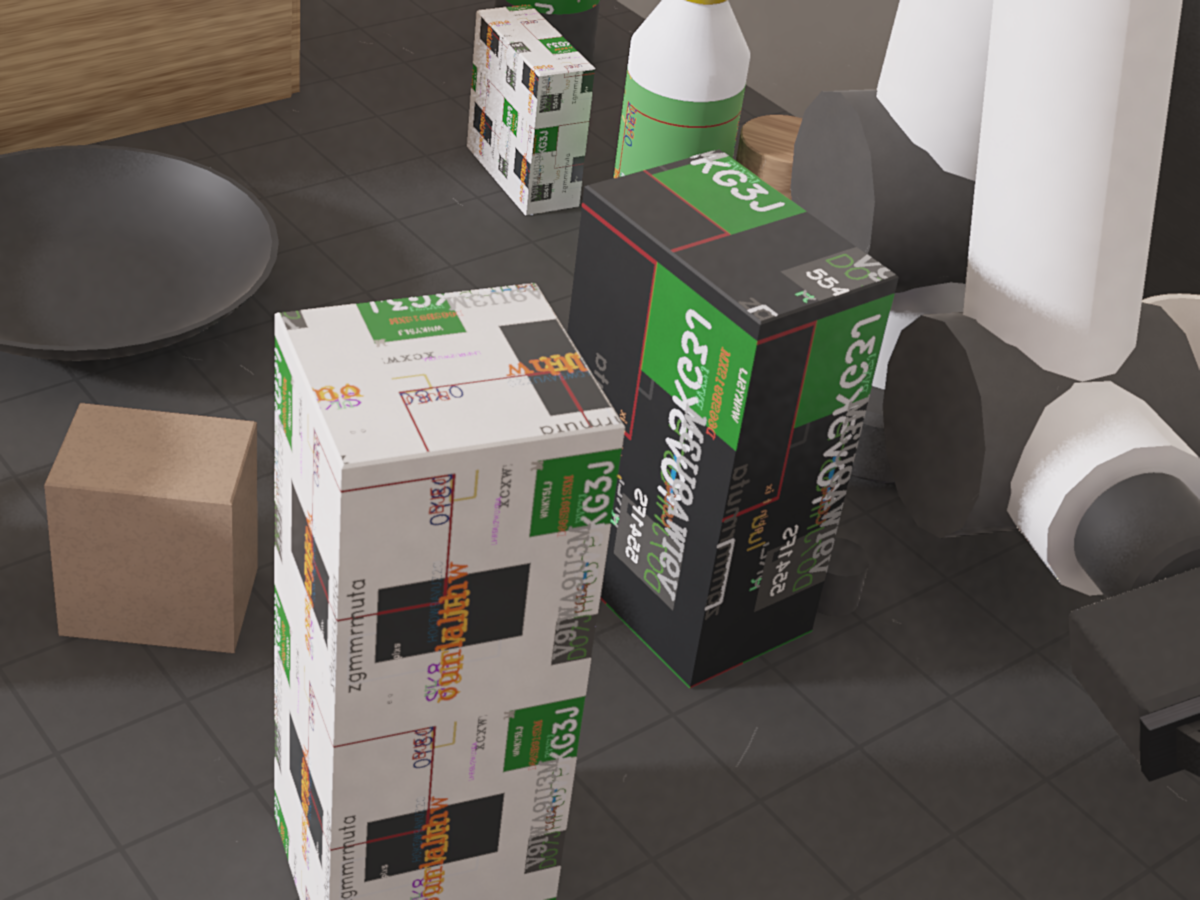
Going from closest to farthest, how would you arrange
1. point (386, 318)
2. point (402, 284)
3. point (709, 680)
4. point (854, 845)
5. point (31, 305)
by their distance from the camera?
point (386, 318) < point (854, 845) < point (709, 680) < point (31, 305) < point (402, 284)

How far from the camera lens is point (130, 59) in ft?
3.060

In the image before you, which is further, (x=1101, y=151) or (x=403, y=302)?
(x=1101, y=151)

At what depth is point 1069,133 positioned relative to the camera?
0.629m

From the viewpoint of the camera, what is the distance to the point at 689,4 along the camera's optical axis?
2.831ft

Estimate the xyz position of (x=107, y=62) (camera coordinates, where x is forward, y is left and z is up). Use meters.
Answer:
(0.925, 0.246, 0.194)

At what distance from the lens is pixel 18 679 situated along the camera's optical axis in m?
0.649

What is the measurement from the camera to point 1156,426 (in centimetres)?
64.4

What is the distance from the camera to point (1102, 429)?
0.639m

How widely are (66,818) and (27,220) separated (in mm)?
359

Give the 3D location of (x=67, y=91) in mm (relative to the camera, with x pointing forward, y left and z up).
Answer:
(920, 265, 178)

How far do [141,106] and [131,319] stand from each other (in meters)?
0.179

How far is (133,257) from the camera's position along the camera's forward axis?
0.860m

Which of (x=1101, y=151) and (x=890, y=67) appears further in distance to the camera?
(x=890, y=67)

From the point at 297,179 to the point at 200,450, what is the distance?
0.323 meters

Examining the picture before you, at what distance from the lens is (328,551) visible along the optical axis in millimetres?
470

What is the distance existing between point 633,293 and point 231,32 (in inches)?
16.47
